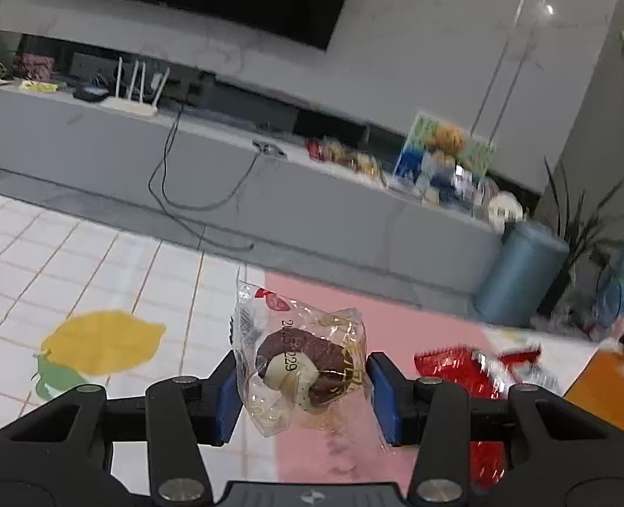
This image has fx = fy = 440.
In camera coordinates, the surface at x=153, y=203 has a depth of 140.4 cm.
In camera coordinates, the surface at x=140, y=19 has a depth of 134.9 cm.
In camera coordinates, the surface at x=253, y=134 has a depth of 155.8 cm.
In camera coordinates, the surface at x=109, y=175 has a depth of 134.6 cm.
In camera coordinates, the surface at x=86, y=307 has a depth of 32.7 cm.
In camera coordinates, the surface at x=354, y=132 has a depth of 166.1 cm.
